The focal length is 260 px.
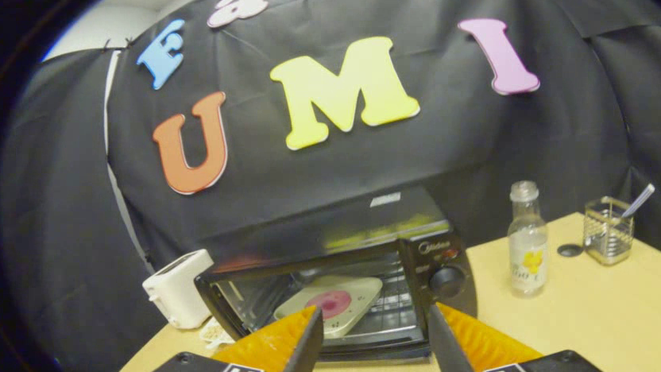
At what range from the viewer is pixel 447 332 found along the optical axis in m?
0.09

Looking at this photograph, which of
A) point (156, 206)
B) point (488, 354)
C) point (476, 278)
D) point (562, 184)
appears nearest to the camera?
point (488, 354)

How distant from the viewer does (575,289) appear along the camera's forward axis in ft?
0.73

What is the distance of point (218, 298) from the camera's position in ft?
1.03

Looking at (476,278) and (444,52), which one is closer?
(476,278)

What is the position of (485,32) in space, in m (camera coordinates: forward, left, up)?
(0.511, -0.412, 0.532)

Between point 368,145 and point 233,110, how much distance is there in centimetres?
40.9

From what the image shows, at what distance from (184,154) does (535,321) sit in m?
0.97

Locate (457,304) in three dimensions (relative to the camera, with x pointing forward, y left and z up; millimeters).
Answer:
(225, -135, -146)

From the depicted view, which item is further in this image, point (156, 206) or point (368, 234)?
point (156, 206)

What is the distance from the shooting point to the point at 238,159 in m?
0.70

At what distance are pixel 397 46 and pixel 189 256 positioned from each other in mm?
903

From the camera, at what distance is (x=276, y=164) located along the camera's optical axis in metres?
0.68

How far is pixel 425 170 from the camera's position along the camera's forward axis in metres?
0.60

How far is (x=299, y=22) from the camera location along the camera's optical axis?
62.7cm

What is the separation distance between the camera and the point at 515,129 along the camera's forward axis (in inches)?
21.01

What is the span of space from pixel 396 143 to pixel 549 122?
0.46 m
